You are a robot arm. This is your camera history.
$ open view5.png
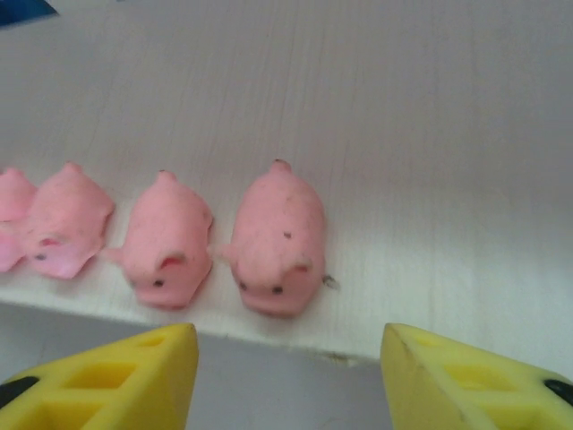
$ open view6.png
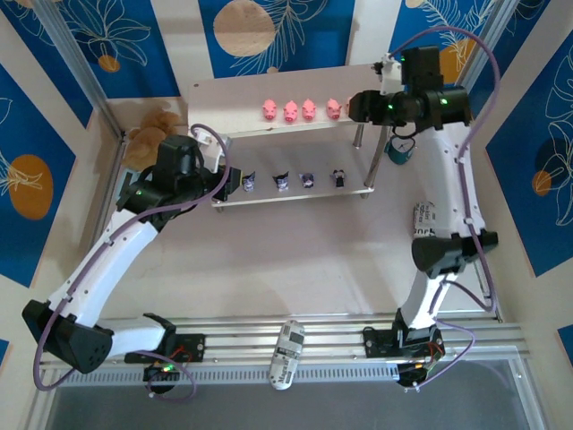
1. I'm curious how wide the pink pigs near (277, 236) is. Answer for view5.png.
about 3.3 cm
